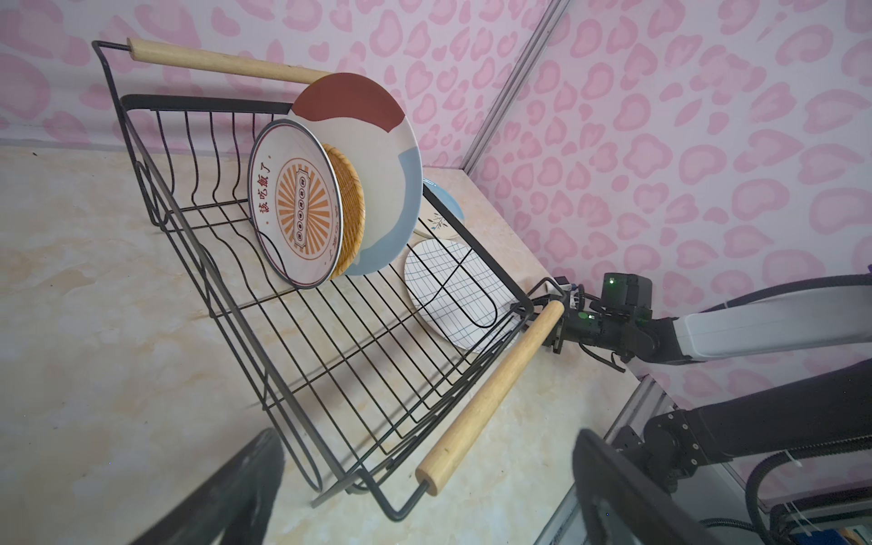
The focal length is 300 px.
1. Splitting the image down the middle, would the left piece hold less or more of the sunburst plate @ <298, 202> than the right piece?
more
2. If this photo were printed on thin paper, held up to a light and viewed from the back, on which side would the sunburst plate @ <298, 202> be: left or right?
right
